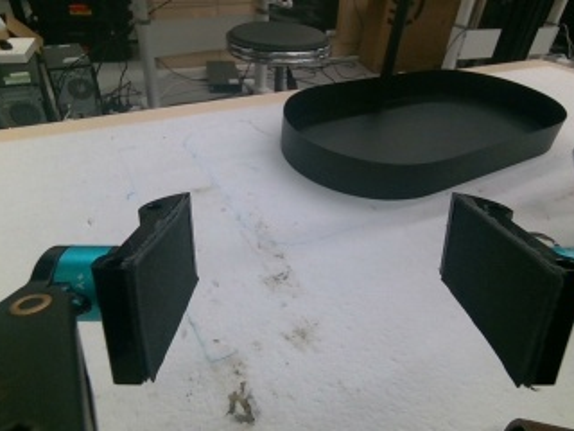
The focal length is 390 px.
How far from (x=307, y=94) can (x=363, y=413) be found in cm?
28.3

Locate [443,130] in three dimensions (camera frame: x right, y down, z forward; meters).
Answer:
(0.157, -0.086, 0.390)

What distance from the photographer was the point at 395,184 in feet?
0.908

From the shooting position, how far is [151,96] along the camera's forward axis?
1718 millimetres

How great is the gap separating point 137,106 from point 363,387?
1.891 m

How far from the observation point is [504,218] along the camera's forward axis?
9.0 centimetres

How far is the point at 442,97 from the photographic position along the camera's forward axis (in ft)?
1.500

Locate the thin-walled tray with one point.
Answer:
(415,171)

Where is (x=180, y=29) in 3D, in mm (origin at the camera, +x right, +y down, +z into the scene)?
(-486, -845, 1761)

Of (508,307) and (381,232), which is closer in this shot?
(508,307)

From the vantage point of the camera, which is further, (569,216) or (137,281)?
(569,216)

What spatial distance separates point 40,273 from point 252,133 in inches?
11.51

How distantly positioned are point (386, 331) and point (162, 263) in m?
0.143

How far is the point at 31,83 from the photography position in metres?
1.182

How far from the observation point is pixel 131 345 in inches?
2.90

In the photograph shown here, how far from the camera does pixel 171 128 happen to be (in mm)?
356

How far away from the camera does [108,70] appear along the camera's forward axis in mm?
2195

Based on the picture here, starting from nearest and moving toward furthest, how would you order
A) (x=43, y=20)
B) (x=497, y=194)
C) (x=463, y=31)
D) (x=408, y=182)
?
1. (x=408, y=182)
2. (x=497, y=194)
3. (x=463, y=31)
4. (x=43, y=20)
